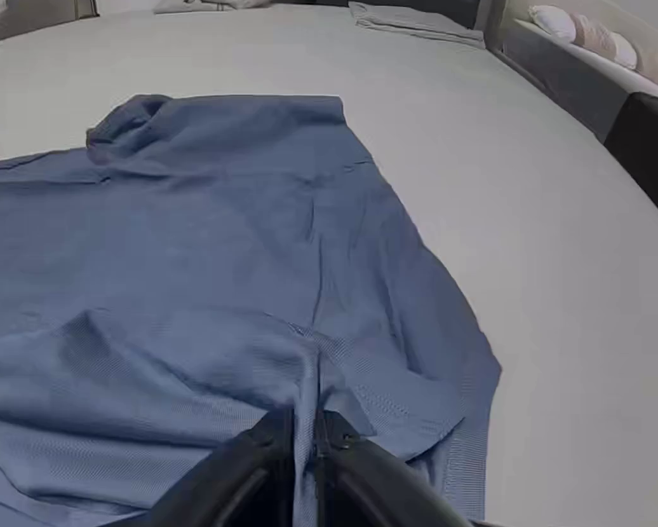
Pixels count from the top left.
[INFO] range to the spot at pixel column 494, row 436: 13.8 cm
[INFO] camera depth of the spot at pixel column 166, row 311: 16.1 cm
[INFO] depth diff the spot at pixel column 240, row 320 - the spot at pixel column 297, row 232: -4.6 cm
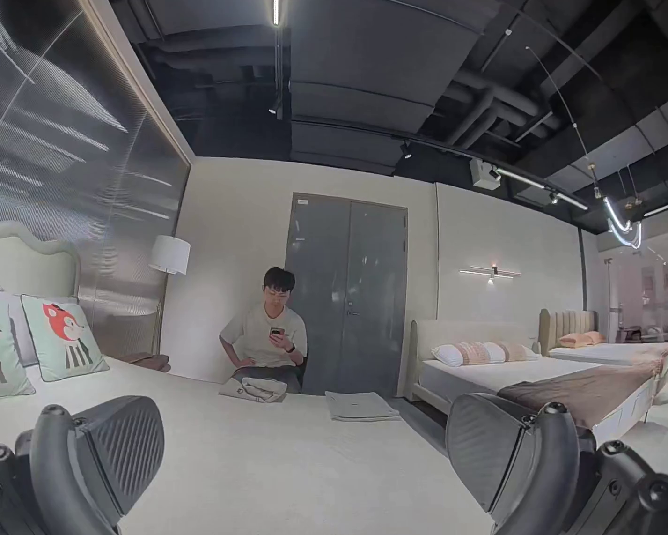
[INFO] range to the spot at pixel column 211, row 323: 269.4 cm
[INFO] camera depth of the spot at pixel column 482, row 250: 337.6 cm
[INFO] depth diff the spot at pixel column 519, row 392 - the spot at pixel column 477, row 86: -106.4 cm
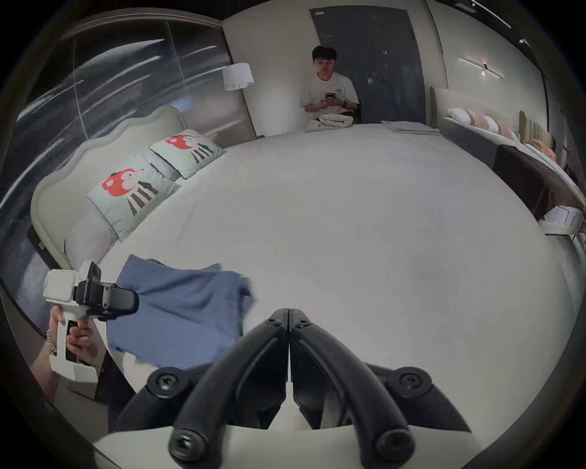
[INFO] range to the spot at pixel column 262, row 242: 30.0 cm
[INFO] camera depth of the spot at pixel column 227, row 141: 195.1 cm
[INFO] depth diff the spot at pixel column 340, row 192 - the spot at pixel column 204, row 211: -9.8 cm
